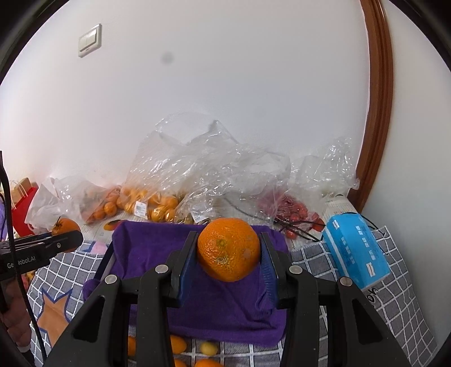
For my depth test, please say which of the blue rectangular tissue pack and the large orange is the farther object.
blue rectangular tissue pack
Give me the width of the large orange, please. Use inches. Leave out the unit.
1.5
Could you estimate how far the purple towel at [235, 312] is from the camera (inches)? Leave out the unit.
8.7
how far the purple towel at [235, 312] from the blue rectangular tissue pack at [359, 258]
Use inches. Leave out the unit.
8.6
